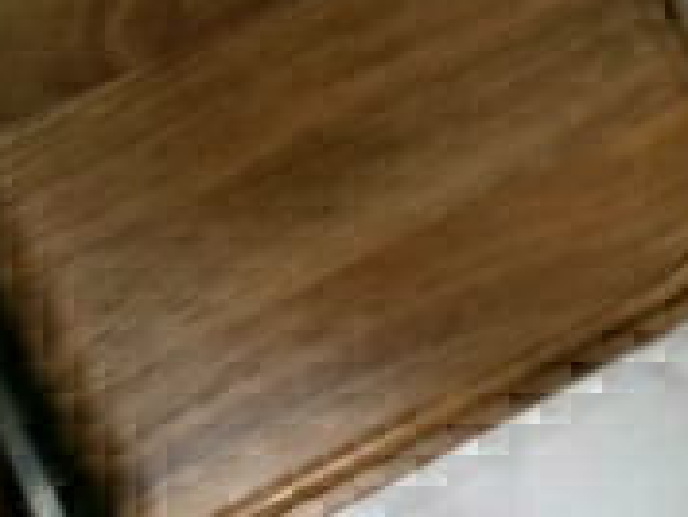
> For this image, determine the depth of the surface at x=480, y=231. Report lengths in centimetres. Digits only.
38.3
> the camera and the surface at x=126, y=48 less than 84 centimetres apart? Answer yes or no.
yes
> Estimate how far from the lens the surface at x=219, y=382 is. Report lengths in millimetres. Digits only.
370
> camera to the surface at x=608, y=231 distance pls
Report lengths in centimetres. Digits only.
38.6
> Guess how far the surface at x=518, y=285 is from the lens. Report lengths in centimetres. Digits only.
38.2
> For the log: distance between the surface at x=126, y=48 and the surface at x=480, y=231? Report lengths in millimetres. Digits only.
128
